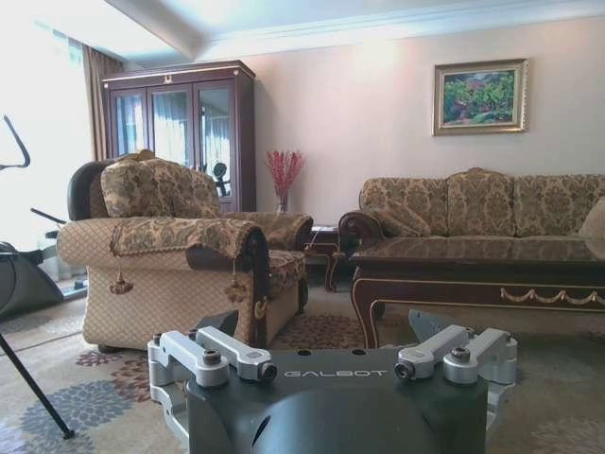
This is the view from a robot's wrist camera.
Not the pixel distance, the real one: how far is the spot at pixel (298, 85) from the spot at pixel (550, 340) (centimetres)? About 299.4 cm.
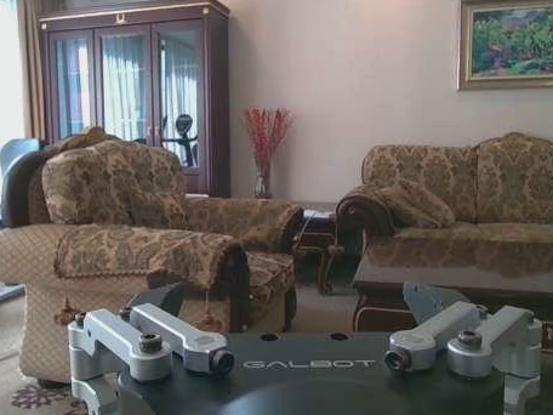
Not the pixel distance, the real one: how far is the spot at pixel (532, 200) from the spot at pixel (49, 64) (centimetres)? About 372.8 cm.
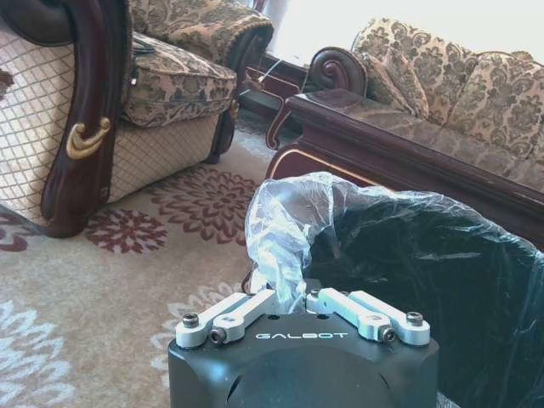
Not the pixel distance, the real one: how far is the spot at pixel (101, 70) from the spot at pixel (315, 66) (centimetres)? About 126.7 cm.
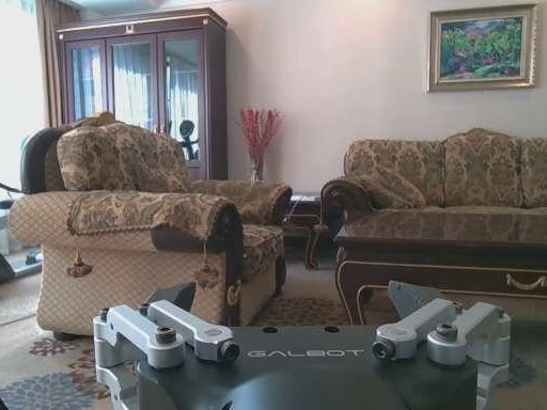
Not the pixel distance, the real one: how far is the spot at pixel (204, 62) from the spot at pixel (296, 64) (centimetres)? About 79.6 cm.
